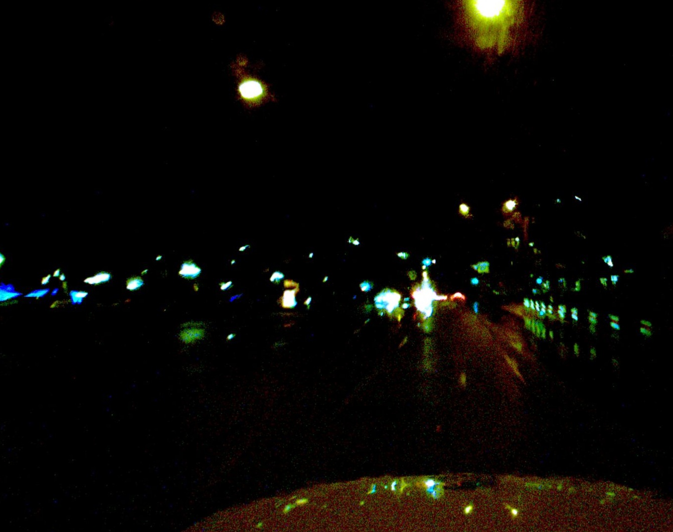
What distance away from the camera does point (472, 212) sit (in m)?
55.4

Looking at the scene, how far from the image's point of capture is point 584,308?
44.2 feet

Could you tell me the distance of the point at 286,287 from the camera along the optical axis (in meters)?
49.5

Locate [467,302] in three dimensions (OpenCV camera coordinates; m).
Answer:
(15.51, 4.27, 55.71)

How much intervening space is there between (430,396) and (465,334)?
8.24 metres

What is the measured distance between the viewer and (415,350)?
434 inches

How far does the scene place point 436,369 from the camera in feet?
26.5

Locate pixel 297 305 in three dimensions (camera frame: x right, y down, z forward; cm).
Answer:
(-352, 384, 4961)

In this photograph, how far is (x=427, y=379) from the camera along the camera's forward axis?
7366 mm

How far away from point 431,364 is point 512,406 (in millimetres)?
3392

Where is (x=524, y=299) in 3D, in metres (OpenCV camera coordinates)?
(11.79, 2.01, 28.85)

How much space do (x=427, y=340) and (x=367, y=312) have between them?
54.8 m

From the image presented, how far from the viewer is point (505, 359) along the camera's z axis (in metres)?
8.79

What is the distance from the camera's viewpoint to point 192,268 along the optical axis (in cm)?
3399

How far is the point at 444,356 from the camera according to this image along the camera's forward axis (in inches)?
386
